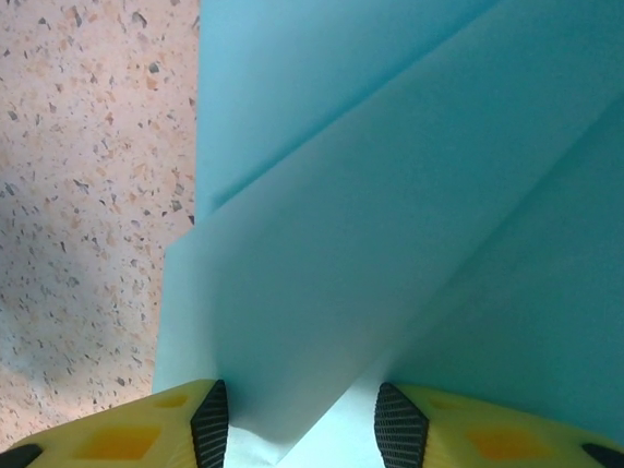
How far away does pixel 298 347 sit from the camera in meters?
0.089

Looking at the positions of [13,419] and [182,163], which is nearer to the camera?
[182,163]

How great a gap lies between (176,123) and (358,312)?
5.9cm

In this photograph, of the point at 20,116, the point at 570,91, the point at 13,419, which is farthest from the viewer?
the point at 13,419

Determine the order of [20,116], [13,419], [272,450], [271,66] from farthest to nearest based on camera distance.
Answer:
[13,419] > [20,116] > [272,450] > [271,66]

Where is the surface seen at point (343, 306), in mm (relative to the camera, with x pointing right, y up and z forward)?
(6, -14, 82)

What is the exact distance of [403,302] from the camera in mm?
78

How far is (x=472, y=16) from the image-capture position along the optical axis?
0.214ft

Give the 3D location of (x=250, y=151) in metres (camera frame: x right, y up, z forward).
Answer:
(-0.013, 0.017, 0.089)

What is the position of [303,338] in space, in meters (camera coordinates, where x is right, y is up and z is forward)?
(-0.002, -0.022, 0.087)

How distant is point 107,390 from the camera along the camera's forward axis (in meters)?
0.146

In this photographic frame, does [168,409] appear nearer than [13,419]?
Yes

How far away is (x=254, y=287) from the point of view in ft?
0.293

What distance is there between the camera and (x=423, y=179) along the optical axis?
7.1cm

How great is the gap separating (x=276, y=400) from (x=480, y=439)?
4.6 cm

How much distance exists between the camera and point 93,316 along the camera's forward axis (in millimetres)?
137

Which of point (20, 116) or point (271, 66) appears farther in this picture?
point (20, 116)

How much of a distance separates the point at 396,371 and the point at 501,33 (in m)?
0.062

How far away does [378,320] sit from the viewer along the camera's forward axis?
8.1 cm

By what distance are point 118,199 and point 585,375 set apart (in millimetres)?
112

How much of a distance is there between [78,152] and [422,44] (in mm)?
96

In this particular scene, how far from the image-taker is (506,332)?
73mm

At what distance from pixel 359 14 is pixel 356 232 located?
3.7 cm
